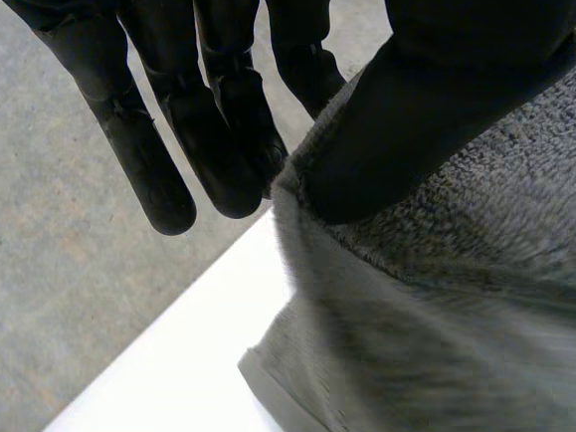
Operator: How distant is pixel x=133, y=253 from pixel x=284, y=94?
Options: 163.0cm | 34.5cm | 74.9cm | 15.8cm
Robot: 34.5cm
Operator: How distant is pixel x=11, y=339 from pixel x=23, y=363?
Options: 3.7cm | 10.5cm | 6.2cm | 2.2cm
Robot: 3.7cm
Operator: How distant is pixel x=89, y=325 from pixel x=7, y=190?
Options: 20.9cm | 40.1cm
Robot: 20.9cm
